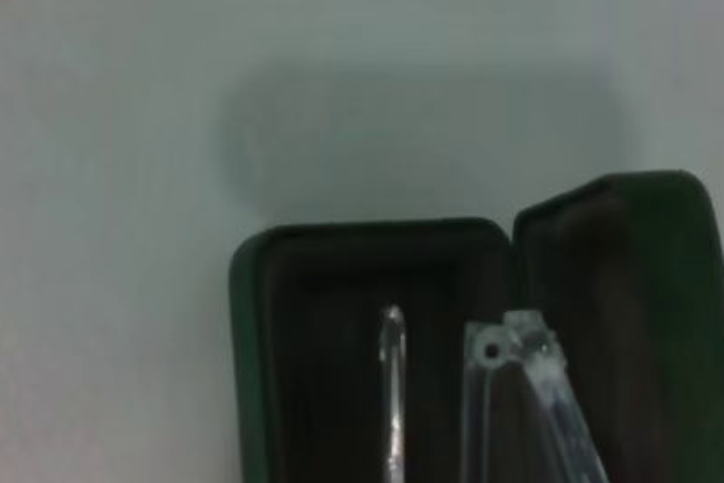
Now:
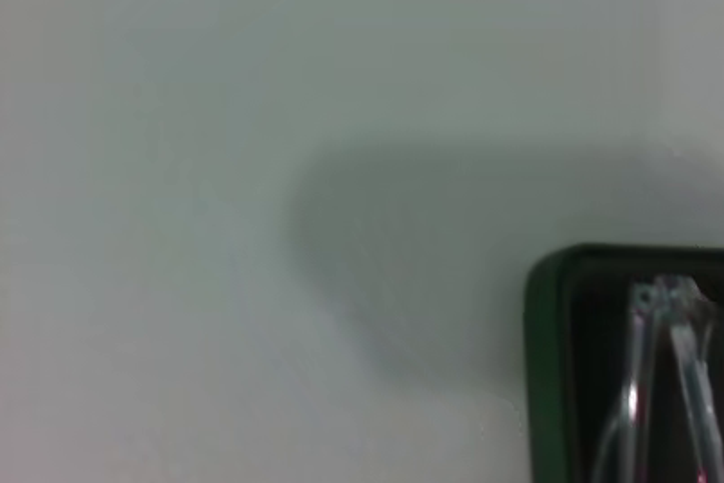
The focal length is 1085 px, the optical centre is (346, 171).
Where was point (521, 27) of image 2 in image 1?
[218, 18]
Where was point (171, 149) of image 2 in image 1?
out of view
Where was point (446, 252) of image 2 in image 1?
[146, 249]
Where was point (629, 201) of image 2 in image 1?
[334, 180]
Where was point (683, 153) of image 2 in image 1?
[388, 127]
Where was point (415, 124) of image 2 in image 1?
[109, 125]
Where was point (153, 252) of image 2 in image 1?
out of view
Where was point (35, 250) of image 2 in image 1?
out of view
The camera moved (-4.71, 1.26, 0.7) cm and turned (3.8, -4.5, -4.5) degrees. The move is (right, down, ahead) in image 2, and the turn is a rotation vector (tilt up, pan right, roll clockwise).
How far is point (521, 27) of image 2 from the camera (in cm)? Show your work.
Same point in image 1: (218, 18)
Lens distortion: small
With the camera's turn undone = (218, 18) rotated by (-3.8, 4.5, 4.5) degrees = (314, 85)
Shift in x = 314 - 521 = -207 px
Pixels from centre = 314 - 346 = -32 px
Depth = (focal length * move right - pixels from centre * move ahead) / shift = (1085 * (-4.71) - (-32) * 0.7) / (-207) = (-5110.35 - (-22.4)) / (-207) = -5087.95 / (-207) = 24.6 cm
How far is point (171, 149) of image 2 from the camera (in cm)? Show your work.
Same point in image 1: out of view, so can't triangulate
Depth by eye: about 21.3 cm
